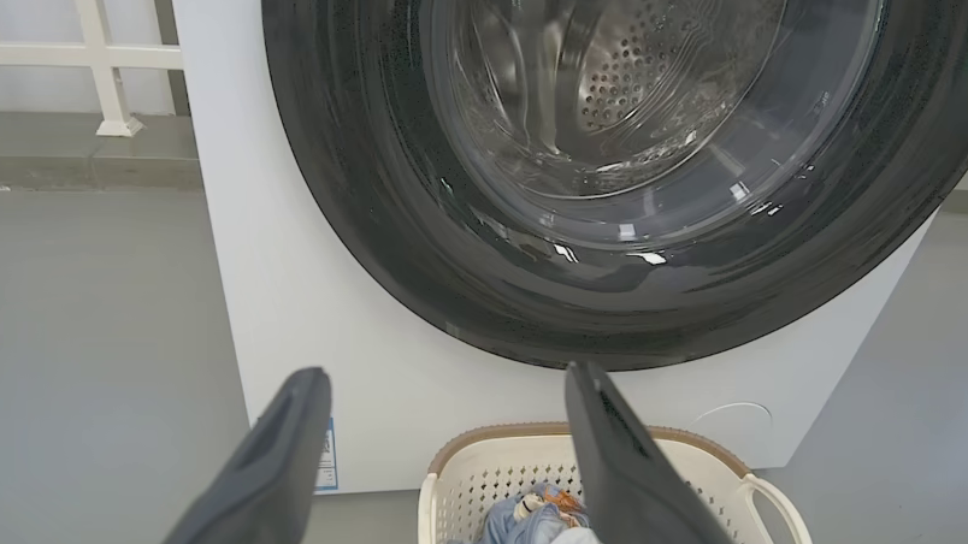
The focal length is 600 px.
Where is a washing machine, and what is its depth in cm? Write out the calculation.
Location: (602, 89)
Endpoints: (204, 175), (961, 175)
Size in pixels = 961 - 204 = 757 px
Actual size ≈ 51.4 cm
Depth = focal length × actual size / size in pixels = 600 × 51.4 / 757 = 40.7 cm
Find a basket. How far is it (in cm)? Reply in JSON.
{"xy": [500, 459], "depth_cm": 53.5}
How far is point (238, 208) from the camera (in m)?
0.40
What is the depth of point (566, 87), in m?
0.44
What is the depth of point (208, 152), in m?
0.38
